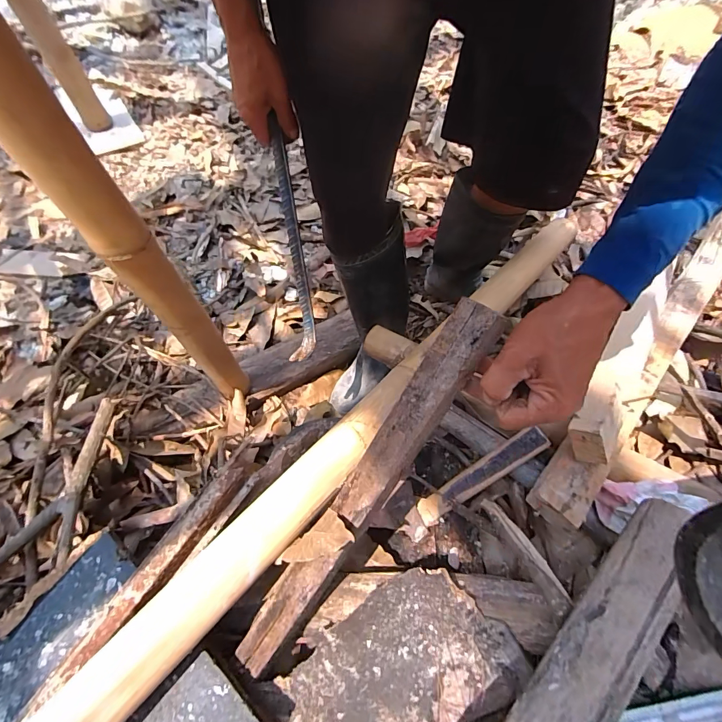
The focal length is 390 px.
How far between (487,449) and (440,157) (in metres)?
1.137

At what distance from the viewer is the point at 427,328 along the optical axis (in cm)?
97.6

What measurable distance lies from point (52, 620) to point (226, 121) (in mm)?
1466

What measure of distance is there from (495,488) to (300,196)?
1.021 metres

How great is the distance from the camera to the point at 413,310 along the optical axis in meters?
1.019

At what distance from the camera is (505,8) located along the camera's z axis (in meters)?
0.531

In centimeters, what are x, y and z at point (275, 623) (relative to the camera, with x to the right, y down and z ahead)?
(-9.1, 28.0, 41.2)

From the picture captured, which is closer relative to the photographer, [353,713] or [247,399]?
[353,713]

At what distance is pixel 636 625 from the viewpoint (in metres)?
0.314

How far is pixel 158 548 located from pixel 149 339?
52.7 cm

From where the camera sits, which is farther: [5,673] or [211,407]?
[211,407]

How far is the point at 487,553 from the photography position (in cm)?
54.7

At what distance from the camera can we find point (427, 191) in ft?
4.052

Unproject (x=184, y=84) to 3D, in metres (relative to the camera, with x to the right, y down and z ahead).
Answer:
(-0.717, -1.124, 1.568)

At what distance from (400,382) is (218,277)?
65.4 centimetres

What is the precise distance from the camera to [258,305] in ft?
3.110

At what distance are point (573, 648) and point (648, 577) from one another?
9.1 cm

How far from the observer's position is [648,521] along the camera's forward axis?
0.367 meters

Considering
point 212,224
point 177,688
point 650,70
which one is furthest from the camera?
point 650,70

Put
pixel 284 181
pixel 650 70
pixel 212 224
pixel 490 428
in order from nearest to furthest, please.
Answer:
pixel 284 181 < pixel 490 428 < pixel 212 224 < pixel 650 70

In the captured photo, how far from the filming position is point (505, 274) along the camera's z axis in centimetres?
70.7

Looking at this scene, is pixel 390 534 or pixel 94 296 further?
pixel 94 296

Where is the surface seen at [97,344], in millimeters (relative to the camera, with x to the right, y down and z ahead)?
(-575, -36, 842)
